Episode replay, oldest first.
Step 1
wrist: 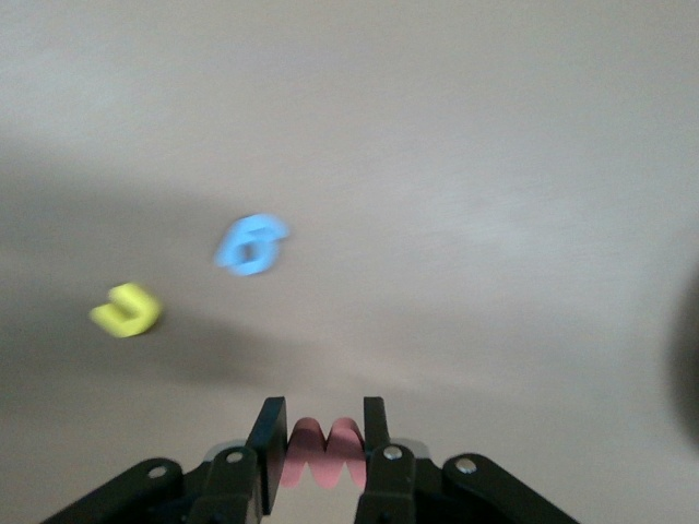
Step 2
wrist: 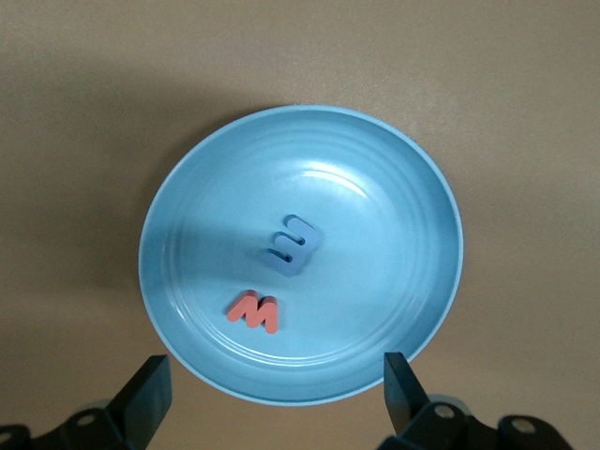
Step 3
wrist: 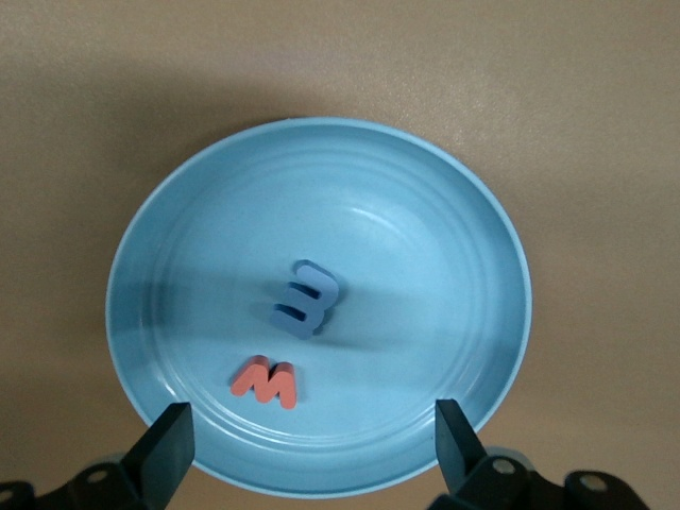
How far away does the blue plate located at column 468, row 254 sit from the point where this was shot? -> ~20.3 cm
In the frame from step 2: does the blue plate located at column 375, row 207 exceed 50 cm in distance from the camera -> no
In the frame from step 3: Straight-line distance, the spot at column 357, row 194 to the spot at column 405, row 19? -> ~7.7 cm
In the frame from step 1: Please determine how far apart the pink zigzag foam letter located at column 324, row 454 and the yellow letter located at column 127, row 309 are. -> ~14.1 cm
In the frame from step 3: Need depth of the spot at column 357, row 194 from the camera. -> ~19.3 cm
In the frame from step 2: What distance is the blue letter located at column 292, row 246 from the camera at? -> ~22.7 cm
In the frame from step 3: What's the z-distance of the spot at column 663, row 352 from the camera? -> ~23.5 cm
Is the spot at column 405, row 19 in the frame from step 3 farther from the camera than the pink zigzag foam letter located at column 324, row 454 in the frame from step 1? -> yes
